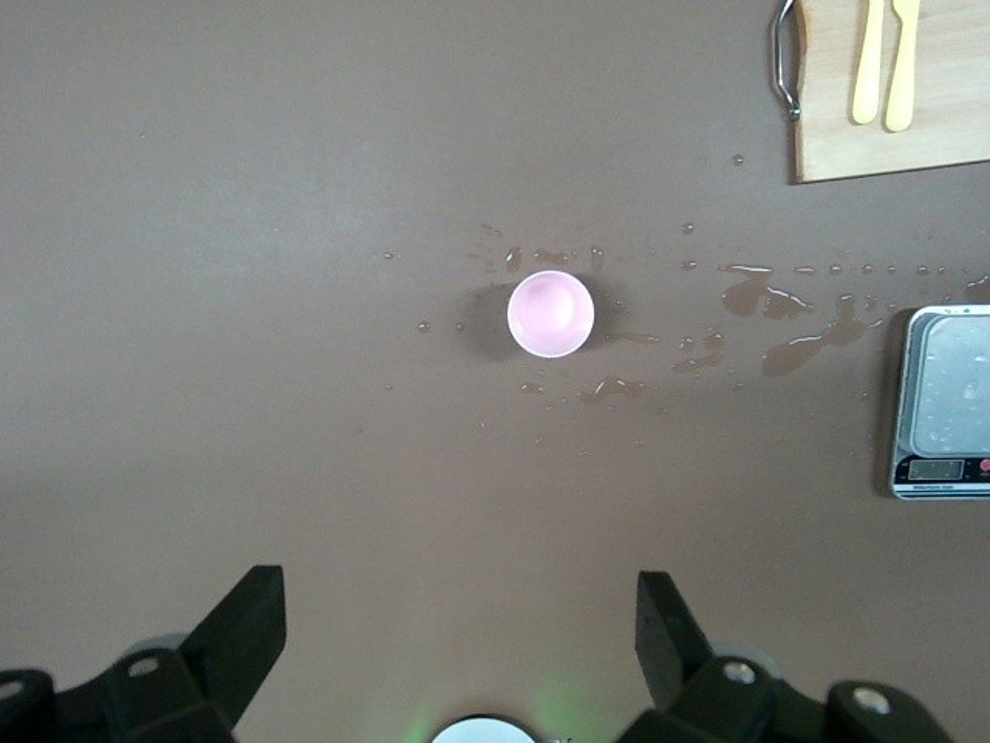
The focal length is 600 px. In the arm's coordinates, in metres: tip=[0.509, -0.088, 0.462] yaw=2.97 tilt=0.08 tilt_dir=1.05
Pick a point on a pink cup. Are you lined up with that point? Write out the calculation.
Pink cup: at (551, 308)
Where the gripper would land: (502, 364)
Gap right in the picture ≈ 0.049 m
Gap up in the picture ≈ 0.058 m
Picture right, in the arm's axes = (cos(yaw), sin(yaw)) = (cos(2.97), sin(2.97)) = (-0.985, 0.171)
Picture up, in the arm's axes = (-sin(yaw), cos(yaw)) = (-0.171, -0.985)
Move = gap right × picture right + gap up × picture up = 0.049 × (-0.985, 0.171) + 0.058 × (-0.171, -0.985) = (-0.058, -0.049) m
Goal = tip + move = (0.509, -0.088) + (-0.058, -0.049) = (0.451, -0.137) m
Length of the move = √((-0.058)² + (-0.049)²) = 0.076 m
Lined up (within 0.02 m)? 0.076 ≥ 0.02, so no
